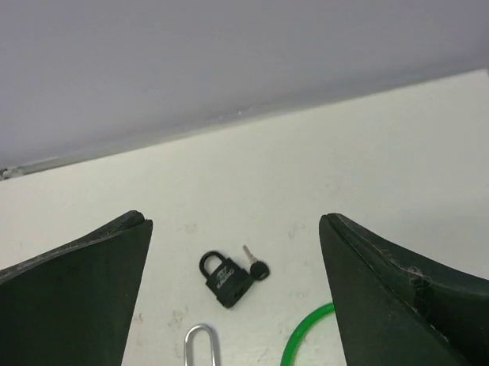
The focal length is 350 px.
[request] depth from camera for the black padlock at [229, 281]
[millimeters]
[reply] 480 mm or so.
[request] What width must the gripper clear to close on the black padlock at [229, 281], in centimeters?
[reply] Around 5.0 cm, I'd say.
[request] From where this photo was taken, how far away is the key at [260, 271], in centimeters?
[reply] The key at [260, 271] sits about 49.2 cm away.
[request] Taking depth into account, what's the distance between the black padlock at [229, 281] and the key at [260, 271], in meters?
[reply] Around 0.047 m, point to point.
